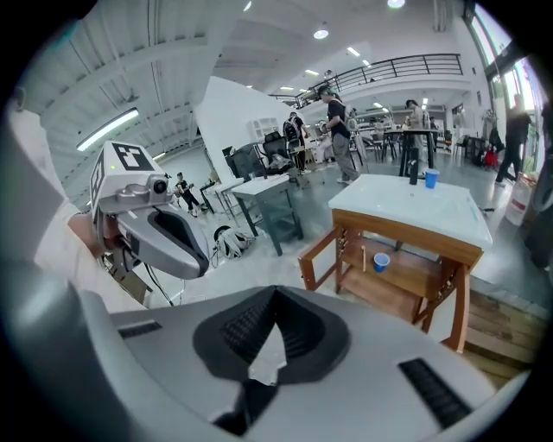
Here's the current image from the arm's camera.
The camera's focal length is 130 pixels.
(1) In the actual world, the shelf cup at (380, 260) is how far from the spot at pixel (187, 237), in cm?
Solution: 73.9 centimetres
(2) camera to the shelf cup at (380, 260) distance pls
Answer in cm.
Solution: 52.3 centimetres
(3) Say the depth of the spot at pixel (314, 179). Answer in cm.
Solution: 267.2 centimetres
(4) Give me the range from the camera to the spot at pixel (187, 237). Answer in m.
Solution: 0.130 metres
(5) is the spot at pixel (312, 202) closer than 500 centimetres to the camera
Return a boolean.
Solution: true
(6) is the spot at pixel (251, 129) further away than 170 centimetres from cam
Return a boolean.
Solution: true
